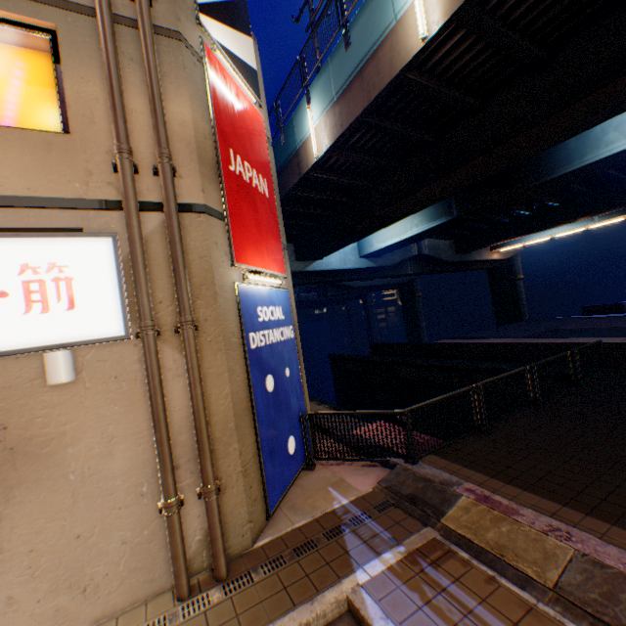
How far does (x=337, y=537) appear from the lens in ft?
16.9

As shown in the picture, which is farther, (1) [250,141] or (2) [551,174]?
(2) [551,174]

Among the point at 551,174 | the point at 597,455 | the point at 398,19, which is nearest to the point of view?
the point at 597,455

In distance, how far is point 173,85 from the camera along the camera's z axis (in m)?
5.25

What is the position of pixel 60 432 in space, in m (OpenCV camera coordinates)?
(-3.38, 1.60, 4.19)

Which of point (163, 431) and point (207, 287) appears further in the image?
point (207, 287)

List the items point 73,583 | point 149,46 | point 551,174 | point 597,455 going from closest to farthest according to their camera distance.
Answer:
point 73,583 → point 149,46 → point 597,455 → point 551,174

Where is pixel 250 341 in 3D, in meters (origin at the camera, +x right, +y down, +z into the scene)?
(-1.20, 0.56, 6.03)

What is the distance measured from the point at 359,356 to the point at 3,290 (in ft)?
73.3

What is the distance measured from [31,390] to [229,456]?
2.87 meters

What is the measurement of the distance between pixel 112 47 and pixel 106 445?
572 centimetres

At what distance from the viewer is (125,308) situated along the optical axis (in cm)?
446

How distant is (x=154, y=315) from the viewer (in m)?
4.55

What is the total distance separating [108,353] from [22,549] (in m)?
2.54

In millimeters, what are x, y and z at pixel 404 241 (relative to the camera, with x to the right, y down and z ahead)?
(6045, -4752, 20688)

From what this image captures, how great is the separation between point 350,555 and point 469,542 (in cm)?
176

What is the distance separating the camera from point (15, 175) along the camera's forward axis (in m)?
4.20

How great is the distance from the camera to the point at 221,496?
5059 mm

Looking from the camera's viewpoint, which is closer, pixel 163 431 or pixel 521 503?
pixel 163 431

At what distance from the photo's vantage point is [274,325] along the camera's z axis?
7.17 meters

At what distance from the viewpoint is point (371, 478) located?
22.3ft

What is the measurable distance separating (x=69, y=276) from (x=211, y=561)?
4756mm

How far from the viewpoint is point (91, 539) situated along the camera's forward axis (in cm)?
425
